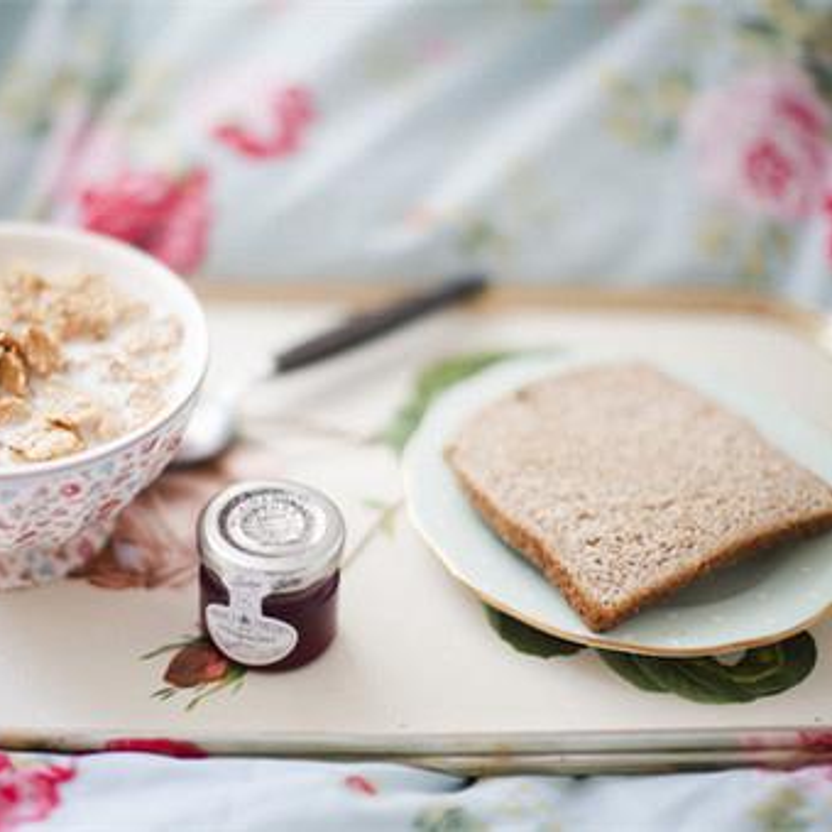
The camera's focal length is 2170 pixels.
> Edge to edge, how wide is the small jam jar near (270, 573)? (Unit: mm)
41 mm
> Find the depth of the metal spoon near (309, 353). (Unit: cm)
77.2 cm
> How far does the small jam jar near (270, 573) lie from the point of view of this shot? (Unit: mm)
631 mm
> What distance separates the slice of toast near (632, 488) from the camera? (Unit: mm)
691 mm
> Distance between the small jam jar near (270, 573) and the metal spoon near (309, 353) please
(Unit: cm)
15.7 cm
